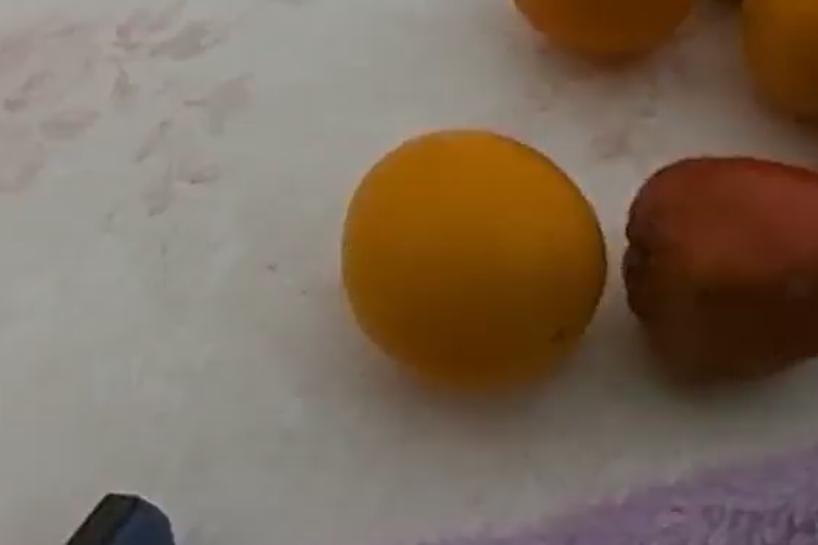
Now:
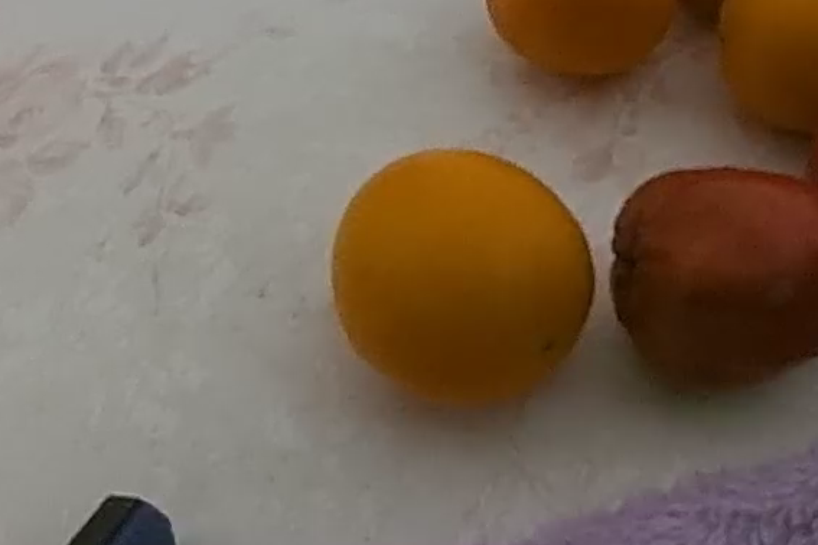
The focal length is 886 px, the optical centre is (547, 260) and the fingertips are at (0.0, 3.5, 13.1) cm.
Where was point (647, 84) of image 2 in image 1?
[667, 65]
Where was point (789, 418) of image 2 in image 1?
[798, 412]
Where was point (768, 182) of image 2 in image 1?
[786, 175]
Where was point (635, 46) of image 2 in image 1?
[657, 27]
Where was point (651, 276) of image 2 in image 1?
[664, 269]
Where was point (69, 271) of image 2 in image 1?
[79, 241]
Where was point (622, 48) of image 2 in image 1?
[643, 28]
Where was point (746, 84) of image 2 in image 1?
[769, 69]
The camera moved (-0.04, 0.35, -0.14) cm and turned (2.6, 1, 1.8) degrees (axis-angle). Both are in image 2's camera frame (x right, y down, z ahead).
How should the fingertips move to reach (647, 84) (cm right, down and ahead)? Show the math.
In image 1: (667, 65)
Lens distortion: too large to triangulate
Depth by eye ≈ 16.2 cm
Right of the camera = (x - centre x) × depth / focal length = (647 - 547) × 16.2 / 886 = 1.8 cm
Down from the camera = (y - centre y) × depth / focal length = (84 - 260) × 16.2 / 886 = -3.2 cm
Offset = (right, down, depth) - fingertips = (1.8, -3.2, 16.2) - (0.0, 3.5, 13.1) = (1.8, -6.7, 3.1) cm
Would the fingertips close on that exact spot? no
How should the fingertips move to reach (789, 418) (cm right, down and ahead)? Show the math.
In image 1: (798, 412)
Lens distortion: small
With the camera's turn undone = (798, 412) rotated by (-2.6, -1, -1.8) degrees = (789, 445)
Disparity in y = 445 - 418 = 27 px
Pixels from centre = 445 - 260 = 185 px
Depth = (focal length × move down - pixels from centre × move ahead) / disparity = (886 × 0.35 - 185 × (-0.14)) / 27 = (310.1 - (-25.9)) / 27 = 336 / 27 = 12.4 cm
Right of the camera = (x - centre x) × depth / focal length = (789 - 547) × 12.4 / 886 = 3.4 cm
Down from the camera = (y - centre y) × depth / focal length = (418 - 260) × 12.4 / 886 = 2.2 cm
Offset = (right, down, depth) - fingertips = (3.4, 2.2, 12.4) - (0.0, 3.5, 13.1) = (3.4, -1.3, -0.7) cm
Would the fingertips close on that exact spot? maybe
